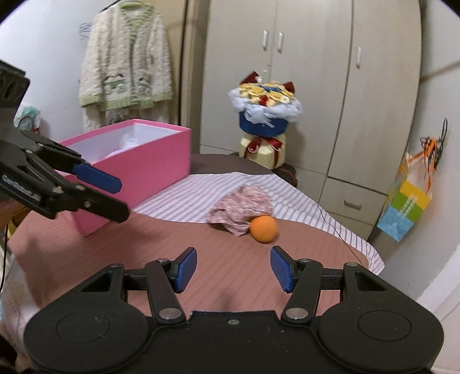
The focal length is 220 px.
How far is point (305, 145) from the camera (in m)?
0.947
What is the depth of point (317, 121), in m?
0.870
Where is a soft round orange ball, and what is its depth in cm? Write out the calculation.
Pixel: (264, 227)
Edges: (249, 229), (276, 228)
Apparent size = √((276 − 249)² + (229 − 228)²) = 27 px
Physical size ≈ 4.0 cm
Distance from the camera = focal length × physical size / apparent size = 220 × 4.0 / 27 = 32.6 cm
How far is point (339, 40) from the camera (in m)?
0.639
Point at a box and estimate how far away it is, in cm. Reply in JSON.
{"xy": [154, 158], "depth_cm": 37.2}
